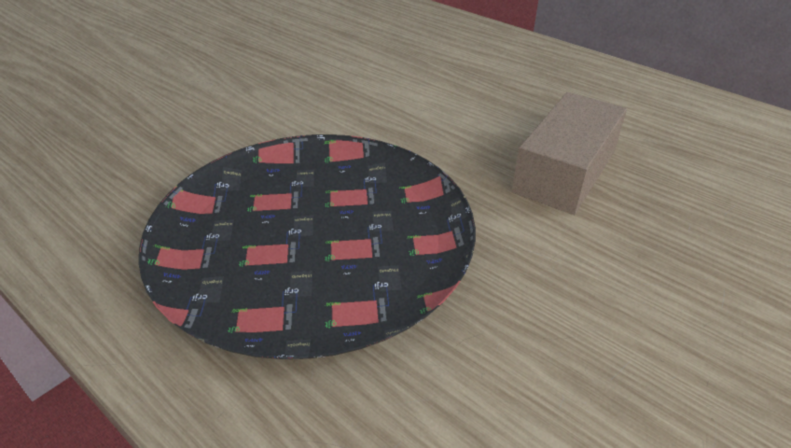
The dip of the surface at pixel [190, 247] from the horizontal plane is 0°.
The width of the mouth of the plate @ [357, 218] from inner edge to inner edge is 26.7cm.
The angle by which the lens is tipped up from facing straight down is 49°.
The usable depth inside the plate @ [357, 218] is 1.5cm.
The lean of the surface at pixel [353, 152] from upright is 67°.
